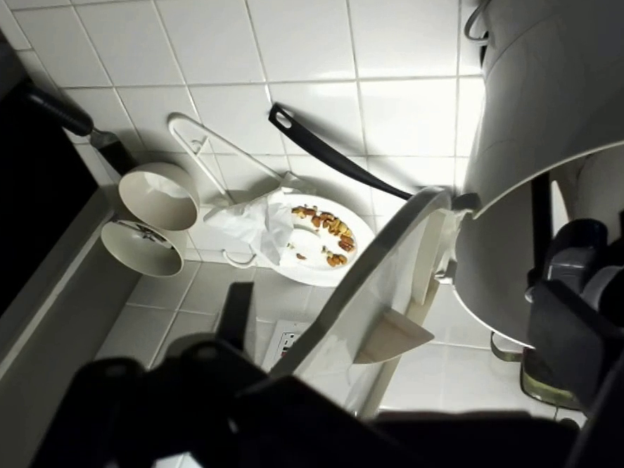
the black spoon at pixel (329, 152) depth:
640 millimeters
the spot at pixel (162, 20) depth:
596 millimeters
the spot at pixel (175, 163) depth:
766 millimeters
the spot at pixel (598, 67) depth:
313 millimeters
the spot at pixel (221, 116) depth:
680 millimeters
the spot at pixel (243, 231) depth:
769 millimeters
